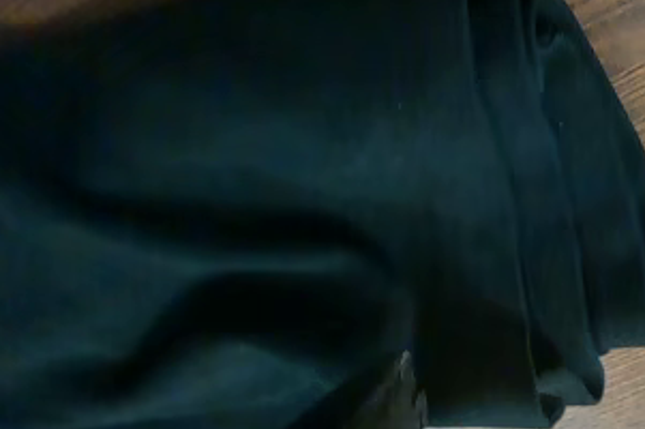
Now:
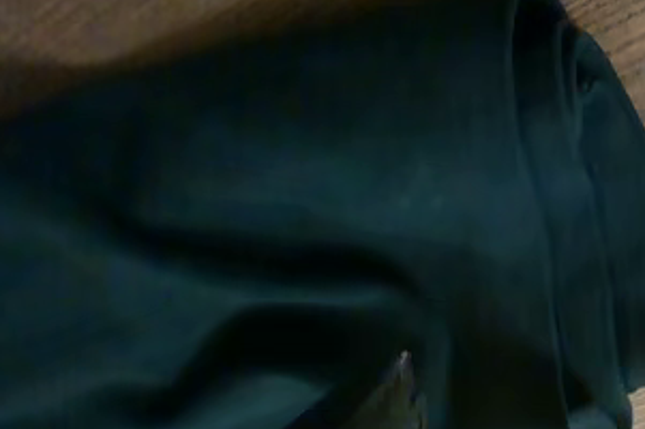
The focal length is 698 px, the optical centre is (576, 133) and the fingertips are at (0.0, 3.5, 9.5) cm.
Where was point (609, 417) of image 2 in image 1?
[580, 379]
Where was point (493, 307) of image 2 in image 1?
[458, 269]
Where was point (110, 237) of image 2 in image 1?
[55, 204]
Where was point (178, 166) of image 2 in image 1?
[125, 130]
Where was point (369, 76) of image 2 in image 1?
[321, 31]
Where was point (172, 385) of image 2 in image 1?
[130, 357]
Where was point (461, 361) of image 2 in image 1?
[427, 325]
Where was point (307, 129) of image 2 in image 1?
[258, 89]
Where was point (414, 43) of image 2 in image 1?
out of view
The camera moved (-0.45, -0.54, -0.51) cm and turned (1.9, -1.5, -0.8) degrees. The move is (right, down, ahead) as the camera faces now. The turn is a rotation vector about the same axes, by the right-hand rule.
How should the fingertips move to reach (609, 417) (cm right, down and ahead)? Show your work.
Same point in image 1: (580, 379)
Lens distortion: small
With the camera's turn undone = (580, 379) rotated by (-1.9, 1.5, 0.8) degrees = (595, 406)
Disparity in x = 595 - 609 = -14 px
Pixels from centre = 595 - 576 = 19 px
Depth = (focal length * move right - pixels from centre * move ahead) / disparity = (698 * (-0.45) - 19 * (-0.51)) / (-14) = (-314.1 - (-9.69)) / (-14) = -304.41 / (-14) = 21.7 cm
Right of the camera = (x - centre x) * depth / focal length = (609 - 576) * 21.7 / 698 = 1.0 cm
Down from the camera = (y - centre y) * depth / focal length = (417 - 133) * 21.7 / 698 = 8.8 cm
Offset = (right, down, depth) - fingertips = (1.0, 8.8, 21.7) - (0.0, 3.5, 9.5) = (1.0, 5.3, 12.2) cm
Between the fingers? no
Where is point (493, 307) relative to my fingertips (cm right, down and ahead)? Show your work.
Same point in image 1: (458, 269)
Lens distortion: small
With the camera's turn undone = (458, 269) rotated by (-1.9, 1.5, 0.8) degrees = (474, 291)
Disparity in x = 474 - 493 = -19 px
Pixels from centre = 474 - 576 = -102 px
Depth = (focal length * move right - pixels from centre * move ahead) / disparity = (698 * (-0.45) - (-102) * (-0.51)) / (-19) = (-314.1 - 52.02) / (-19) = -366.12 / (-19) = 19.3 cm
Right of the camera = (x - centre x) * depth / focal length = (493 - 576) * 19.3 / 698 = -2.3 cm
Down from the camera = (y - centre y) * depth / focal length = (307 - 133) * 19.3 / 698 = 4.8 cm
Offset = (right, down, depth) - fingertips = (-2.3, 4.8, 19.3) - (0.0, 3.5, 9.5) = (-2.3, 1.3, 9.8) cm
Between the fingers? no
